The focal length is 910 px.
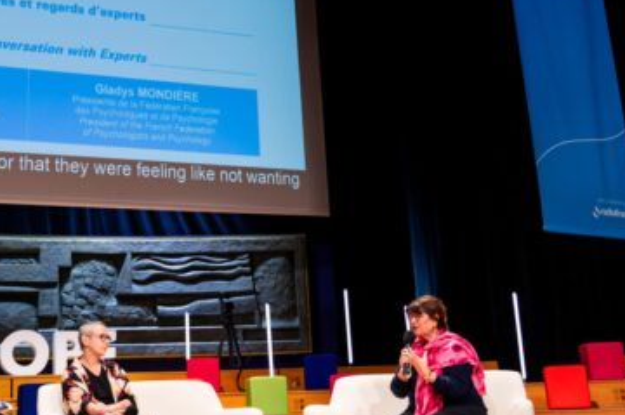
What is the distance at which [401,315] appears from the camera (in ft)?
24.9

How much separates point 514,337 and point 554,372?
97cm

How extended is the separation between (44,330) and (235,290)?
157cm

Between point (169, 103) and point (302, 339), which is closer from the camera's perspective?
point (169, 103)

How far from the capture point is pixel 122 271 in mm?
7052

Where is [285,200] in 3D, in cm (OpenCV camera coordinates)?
(-19, -5, 615)

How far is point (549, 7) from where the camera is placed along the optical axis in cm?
701

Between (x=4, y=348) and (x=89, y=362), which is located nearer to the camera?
(x=89, y=362)

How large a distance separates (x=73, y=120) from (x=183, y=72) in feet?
2.70

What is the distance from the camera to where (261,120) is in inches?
242

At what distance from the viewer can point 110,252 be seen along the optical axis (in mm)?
7036

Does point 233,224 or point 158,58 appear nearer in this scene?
point 158,58

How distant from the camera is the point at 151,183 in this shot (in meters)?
5.71

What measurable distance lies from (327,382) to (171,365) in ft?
4.23

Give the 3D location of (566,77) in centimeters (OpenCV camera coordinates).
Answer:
(185, -96, 692)

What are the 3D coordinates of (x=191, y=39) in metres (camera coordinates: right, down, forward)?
(-0.80, -1.13, 5.96)

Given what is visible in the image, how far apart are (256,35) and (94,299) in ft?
7.90

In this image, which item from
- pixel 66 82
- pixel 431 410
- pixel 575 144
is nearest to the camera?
pixel 431 410

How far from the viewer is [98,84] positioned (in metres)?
5.58

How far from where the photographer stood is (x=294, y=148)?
625 centimetres

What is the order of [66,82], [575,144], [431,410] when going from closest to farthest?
[431,410] < [66,82] < [575,144]

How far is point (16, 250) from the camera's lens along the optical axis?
6695 millimetres

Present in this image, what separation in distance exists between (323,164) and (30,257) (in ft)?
7.73
